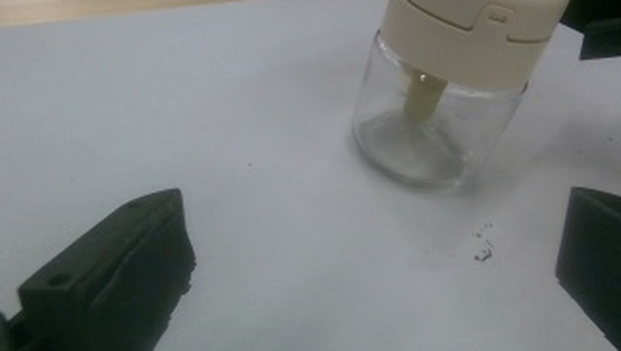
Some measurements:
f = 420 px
Does the camera see point x=359, y=68 from a shorter distance than point x=33, y=168? True or false?
Answer:
False.
Distance between point x=423, y=243 and point x=269, y=64 please
[centimeters] Leave out the unit.
Answer:
17.8
Point x=423, y=243 — depth, in centimeters? Leave out the unit.
Answer:
21.0
